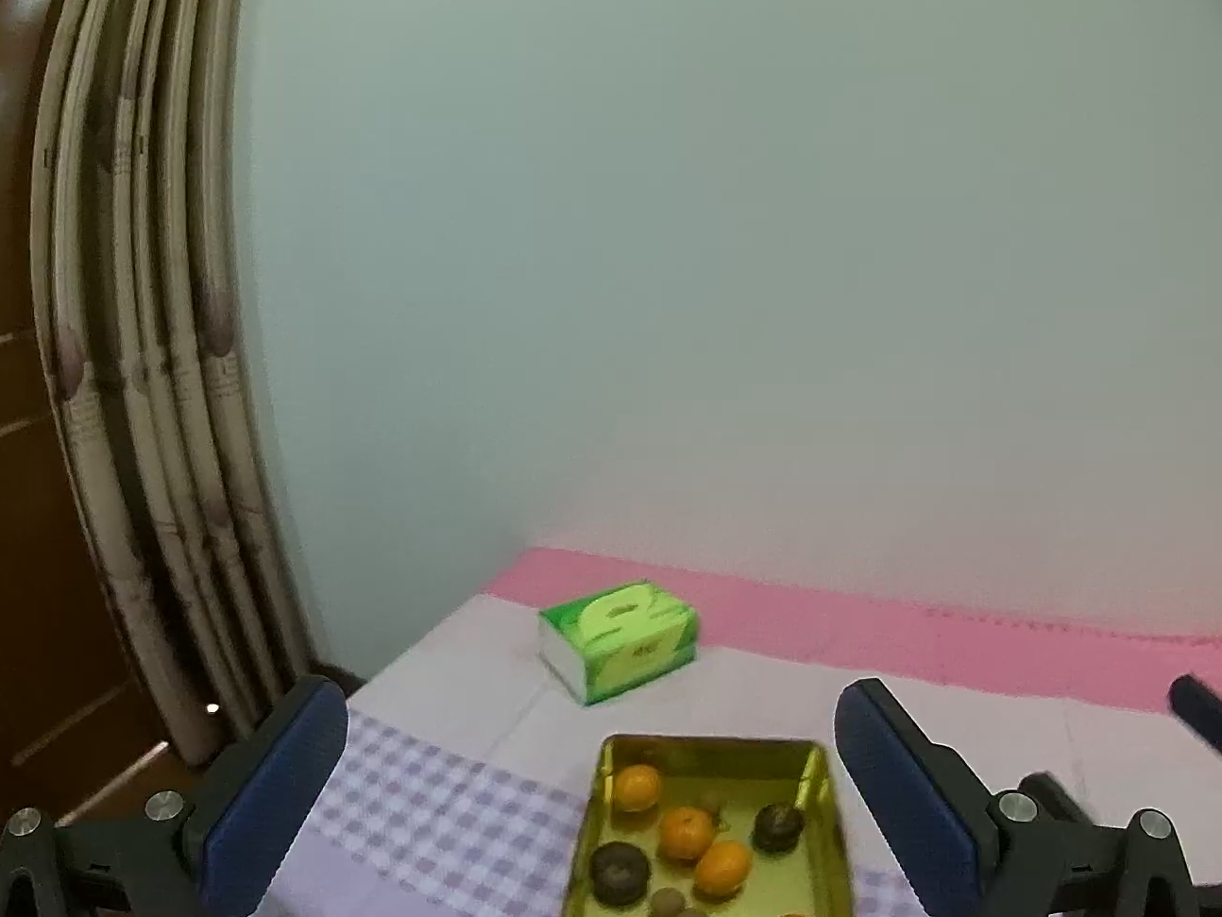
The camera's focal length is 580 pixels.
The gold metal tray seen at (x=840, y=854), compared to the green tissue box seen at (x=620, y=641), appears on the right side in the image.
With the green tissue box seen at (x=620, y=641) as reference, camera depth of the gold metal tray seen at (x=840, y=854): closer.
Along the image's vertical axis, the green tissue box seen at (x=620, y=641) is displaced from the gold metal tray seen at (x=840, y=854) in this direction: up.
